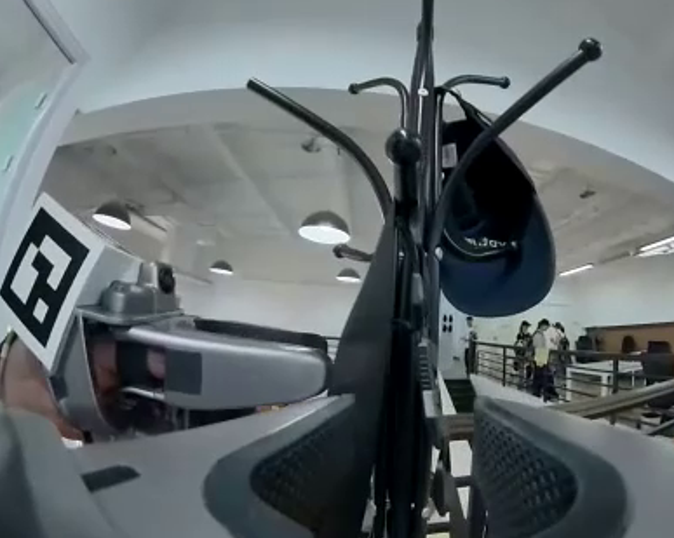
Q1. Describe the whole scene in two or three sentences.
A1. A black coat rack with curved arms stands close to the camera, with a dark blue cap hanging from one of them. Grey gripper parts and a black-and-white square marker are visible at the left and along the bottom. Behind the rack is a bright indoor space with dome-shaped ceiling lamps, railings and several people in the distance.

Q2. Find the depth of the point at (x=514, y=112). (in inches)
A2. 7.0in

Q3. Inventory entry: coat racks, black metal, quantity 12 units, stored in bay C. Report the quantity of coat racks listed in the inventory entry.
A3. The entry lists 12 units.

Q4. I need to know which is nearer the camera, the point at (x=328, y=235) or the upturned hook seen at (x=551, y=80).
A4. the upturned hook seen at (x=551, y=80)

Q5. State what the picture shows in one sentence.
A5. The picture shows a dark cap hanging on a black coat rack, seen from a gripper-mounted camera in a large indoor room.

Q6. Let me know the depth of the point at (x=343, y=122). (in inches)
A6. 43.0in

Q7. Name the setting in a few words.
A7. A large, bright indoor workspace

